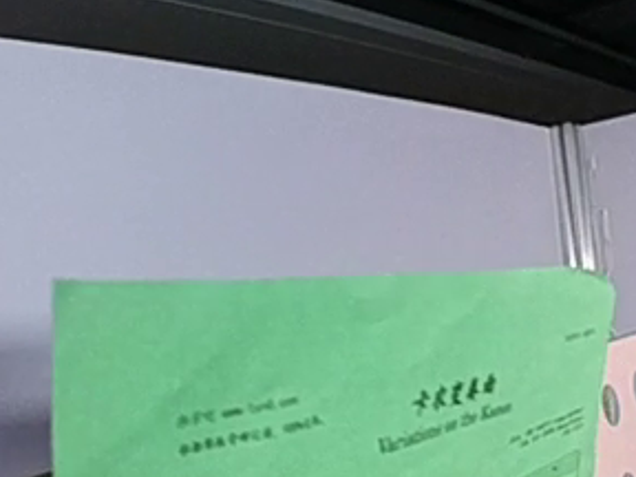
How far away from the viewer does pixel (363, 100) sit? That's 69.2 cm.
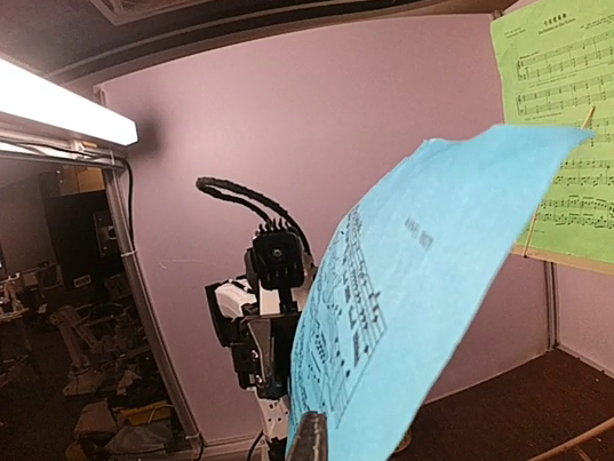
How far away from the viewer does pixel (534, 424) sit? That's 65.4 cm.
